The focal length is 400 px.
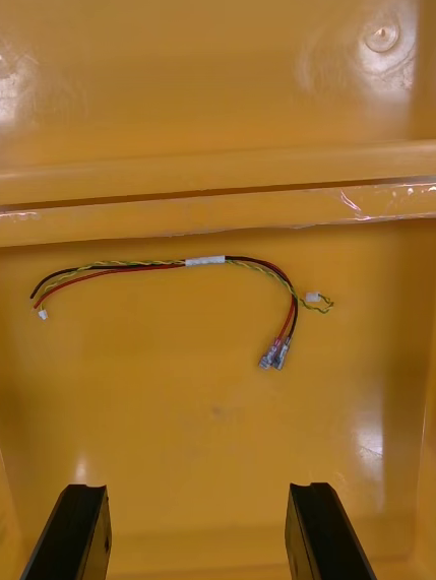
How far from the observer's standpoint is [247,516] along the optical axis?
0.30 m

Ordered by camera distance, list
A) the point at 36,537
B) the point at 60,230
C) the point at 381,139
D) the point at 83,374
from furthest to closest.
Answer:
the point at 36,537, the point at 83,374, the point at 381,139, the point at 60,230

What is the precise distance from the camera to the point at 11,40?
0.690 feet

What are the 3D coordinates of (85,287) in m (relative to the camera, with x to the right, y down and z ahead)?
(-0.082, -0.001, 0.246)

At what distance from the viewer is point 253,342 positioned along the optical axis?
0.26 meters

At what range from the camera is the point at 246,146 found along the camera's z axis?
233mm

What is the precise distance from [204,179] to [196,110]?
0.247ft

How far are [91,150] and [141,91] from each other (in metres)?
0.04

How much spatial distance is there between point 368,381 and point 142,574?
230 mm

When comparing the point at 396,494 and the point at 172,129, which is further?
the point at 396,494

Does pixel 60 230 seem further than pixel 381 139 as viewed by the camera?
No

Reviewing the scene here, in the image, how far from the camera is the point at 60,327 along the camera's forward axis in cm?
25.1

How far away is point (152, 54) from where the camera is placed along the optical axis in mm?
217

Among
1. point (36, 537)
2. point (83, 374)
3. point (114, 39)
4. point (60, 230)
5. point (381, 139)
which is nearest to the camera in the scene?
point (60, 230)

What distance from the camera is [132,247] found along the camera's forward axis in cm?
24.1

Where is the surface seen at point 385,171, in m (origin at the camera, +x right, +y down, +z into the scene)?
(0.072, -0.051, 0.177)

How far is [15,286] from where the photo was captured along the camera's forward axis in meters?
0.24

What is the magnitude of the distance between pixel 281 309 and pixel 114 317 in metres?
0.11

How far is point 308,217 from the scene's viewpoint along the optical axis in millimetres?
180

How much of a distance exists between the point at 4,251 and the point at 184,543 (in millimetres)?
250

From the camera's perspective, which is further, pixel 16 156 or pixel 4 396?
pixel 4 396

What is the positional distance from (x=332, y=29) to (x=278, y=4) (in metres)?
0.03

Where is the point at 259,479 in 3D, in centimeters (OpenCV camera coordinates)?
(3.0, 13.8, 28.9)
